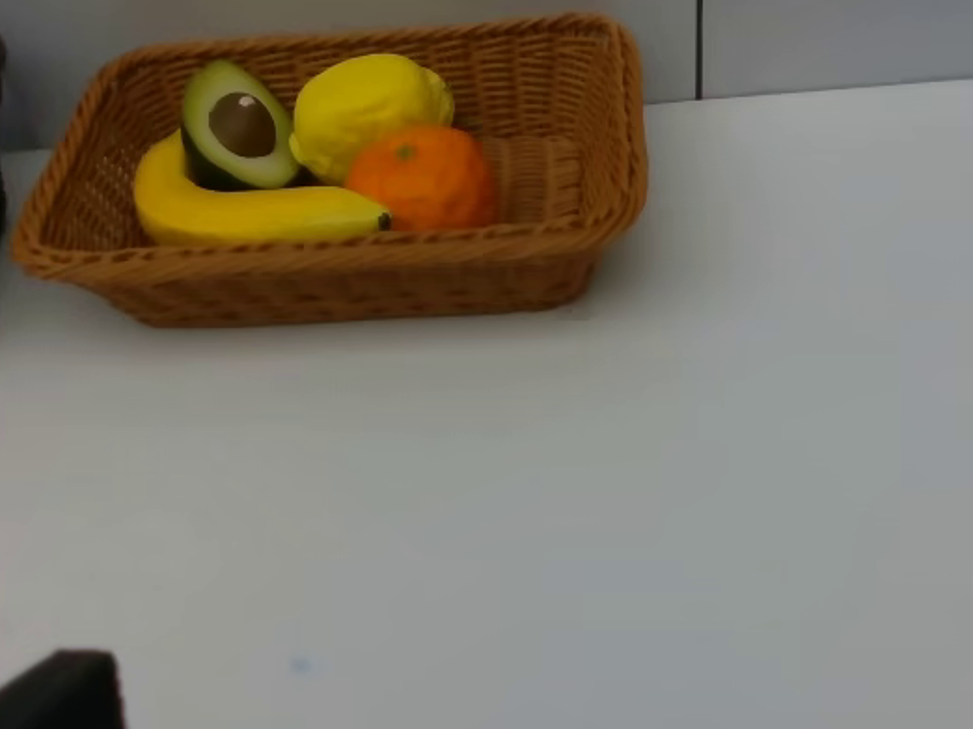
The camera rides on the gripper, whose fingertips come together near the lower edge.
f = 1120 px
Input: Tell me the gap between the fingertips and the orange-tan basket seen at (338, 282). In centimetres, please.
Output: 43.0 cm.
